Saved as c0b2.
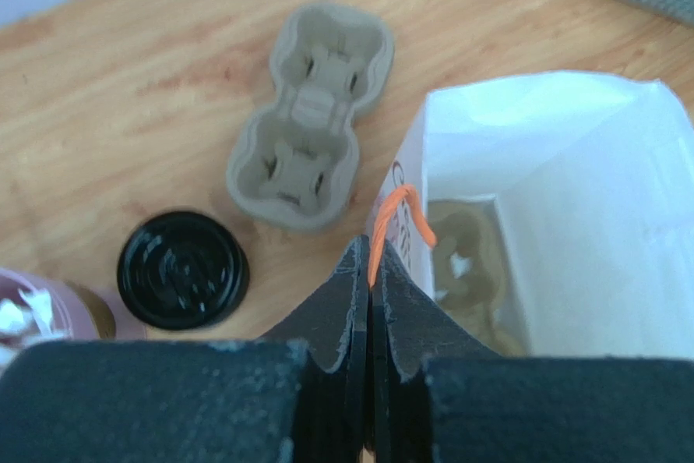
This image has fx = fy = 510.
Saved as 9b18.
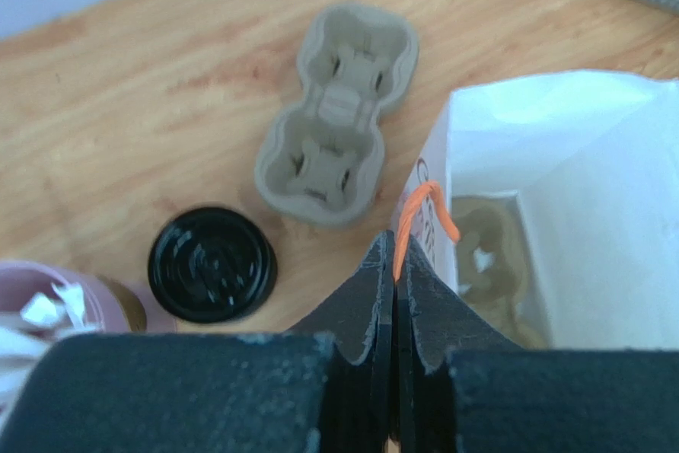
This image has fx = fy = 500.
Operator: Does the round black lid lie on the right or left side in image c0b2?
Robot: Left
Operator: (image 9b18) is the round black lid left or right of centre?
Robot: Left
